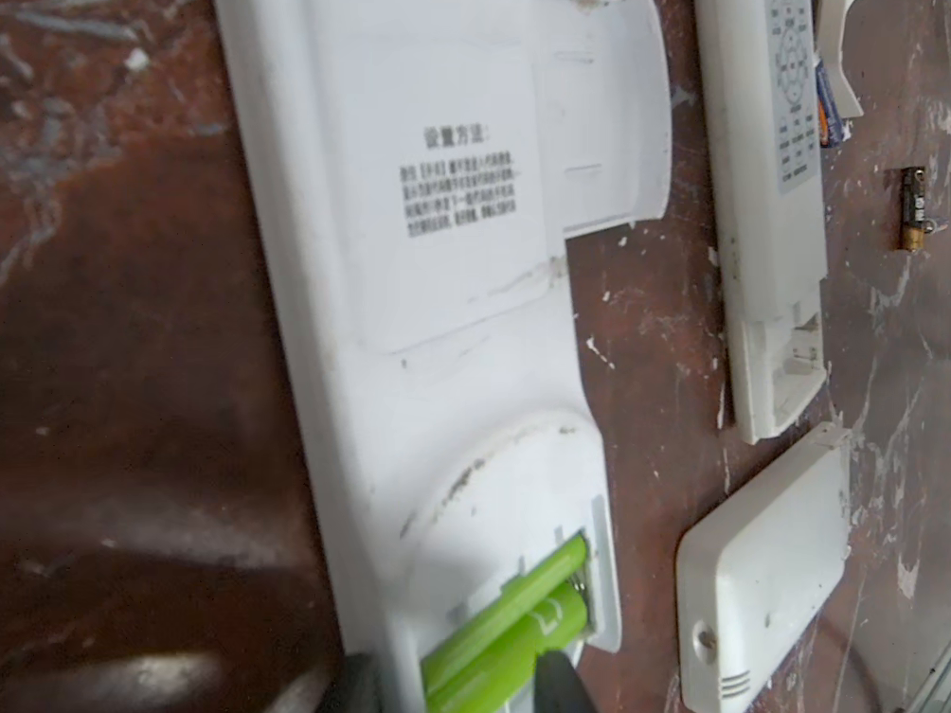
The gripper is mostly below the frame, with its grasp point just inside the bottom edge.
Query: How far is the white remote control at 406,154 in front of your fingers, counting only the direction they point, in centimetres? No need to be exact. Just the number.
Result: 3
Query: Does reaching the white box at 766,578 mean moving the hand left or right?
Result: right
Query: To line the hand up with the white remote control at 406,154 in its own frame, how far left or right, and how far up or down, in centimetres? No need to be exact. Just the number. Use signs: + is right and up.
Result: (-1, 7)
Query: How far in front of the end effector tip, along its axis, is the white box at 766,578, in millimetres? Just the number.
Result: 77
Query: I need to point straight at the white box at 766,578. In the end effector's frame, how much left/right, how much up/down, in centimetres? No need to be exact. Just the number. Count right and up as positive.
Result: (9, -6)
